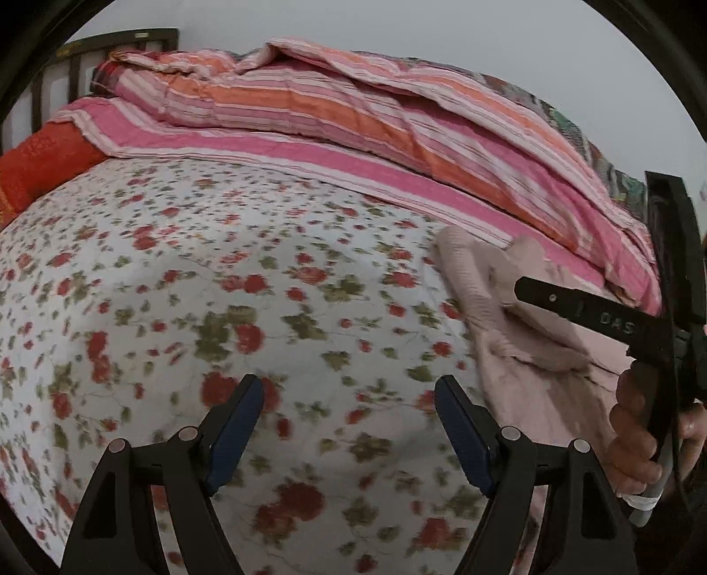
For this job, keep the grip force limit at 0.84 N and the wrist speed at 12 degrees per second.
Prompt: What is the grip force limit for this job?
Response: The grip force limit is 0.84 N.

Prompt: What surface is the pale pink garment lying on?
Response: A bed with a floral sheet

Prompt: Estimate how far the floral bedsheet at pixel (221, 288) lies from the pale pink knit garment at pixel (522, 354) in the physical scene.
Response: Just about 21.8 centimeters.

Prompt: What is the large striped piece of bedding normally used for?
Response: It is normally used to cover someone and keep them warm in bed.

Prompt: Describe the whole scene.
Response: A bed with a white sheet printed with red flowers and green leaves fills most of the view, with crumpled pink, orange and white striped bedding along the far side. A pale pink garment lies near the right edge, where a hand holds a black device. Two dark gripper fingers with blue inner pads reach in from the bottom, and part of a dark slatted frame shows at the top left.

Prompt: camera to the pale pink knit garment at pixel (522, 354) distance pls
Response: About 17.3 centimeters.

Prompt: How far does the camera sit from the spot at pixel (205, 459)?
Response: 6.1 centimeters, roughly.

